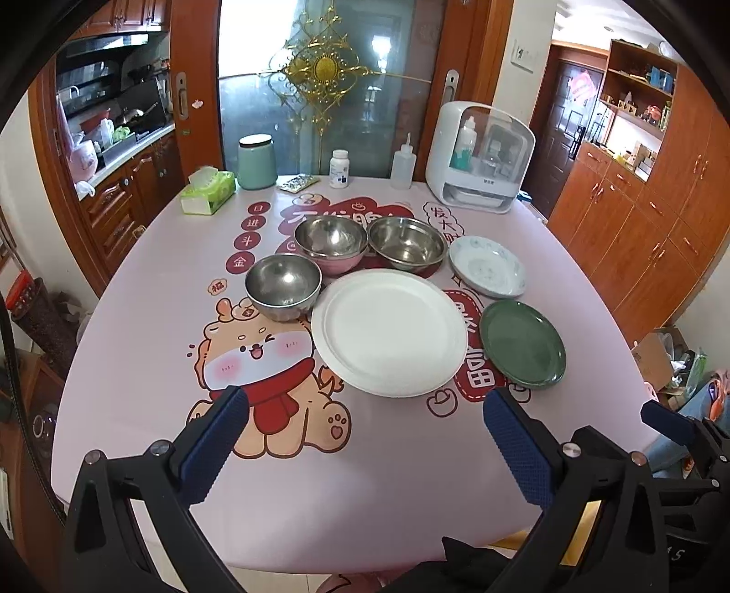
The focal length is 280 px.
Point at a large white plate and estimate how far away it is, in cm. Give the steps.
Position in the image: (390, 331)
Edges: (312, 313), (465, 354)
Apparent size = sqrt((465 - 312)^2 + (354 - 313)^2) = 158 px
Physical size ≈ 22.7 cm
Depth = focal length * physical size / apparent size = 280 * 22.7 / 158 = 40.2 cm
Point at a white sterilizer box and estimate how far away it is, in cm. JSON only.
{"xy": [479, 158], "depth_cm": 62.5}
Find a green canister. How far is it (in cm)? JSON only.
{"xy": [257, 162], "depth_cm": 61.5}
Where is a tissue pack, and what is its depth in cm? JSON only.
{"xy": [209, 196], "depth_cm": 54.6}
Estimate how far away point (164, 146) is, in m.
1.346
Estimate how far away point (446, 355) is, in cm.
38.7
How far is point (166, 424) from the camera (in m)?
0.273
